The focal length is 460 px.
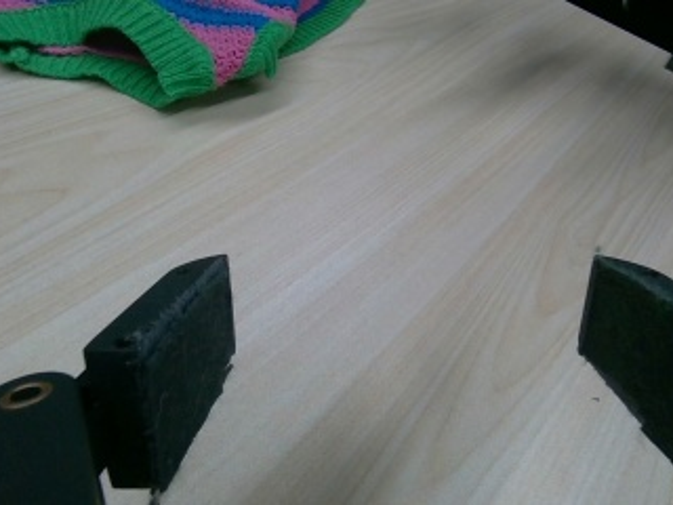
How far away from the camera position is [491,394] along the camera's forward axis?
15.3cm

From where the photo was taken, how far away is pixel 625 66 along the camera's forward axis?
34.4cm

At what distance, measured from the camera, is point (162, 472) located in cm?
6.9

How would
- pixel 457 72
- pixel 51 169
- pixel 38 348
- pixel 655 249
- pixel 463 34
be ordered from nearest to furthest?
pixel 38 348 < pixel 51 169 < pixel 655 249 < pixel 457 72 < pixel 463 34

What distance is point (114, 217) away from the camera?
0.176 metres

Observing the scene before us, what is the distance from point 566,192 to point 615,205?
2.7 centimetres

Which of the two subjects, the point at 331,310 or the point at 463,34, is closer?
the point at 331,310

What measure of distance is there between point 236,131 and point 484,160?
4.98 inches

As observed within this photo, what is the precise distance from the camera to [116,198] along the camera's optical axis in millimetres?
182

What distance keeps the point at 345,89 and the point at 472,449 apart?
19.4cm

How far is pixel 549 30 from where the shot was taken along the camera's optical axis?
0.359 meters

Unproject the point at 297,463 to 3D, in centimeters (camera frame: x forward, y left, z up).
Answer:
(13.2, 1.1, -6.1)

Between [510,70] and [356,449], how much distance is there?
0.897 feet

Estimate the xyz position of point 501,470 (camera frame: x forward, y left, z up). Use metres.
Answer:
(0.138, -0.051, -0.068)

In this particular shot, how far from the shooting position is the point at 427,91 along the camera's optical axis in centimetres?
26.8

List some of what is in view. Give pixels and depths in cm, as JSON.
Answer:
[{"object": "garment", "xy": [154, 47], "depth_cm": 20.5}]

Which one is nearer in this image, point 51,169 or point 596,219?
point 51,169

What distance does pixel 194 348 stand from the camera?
0.258 ft
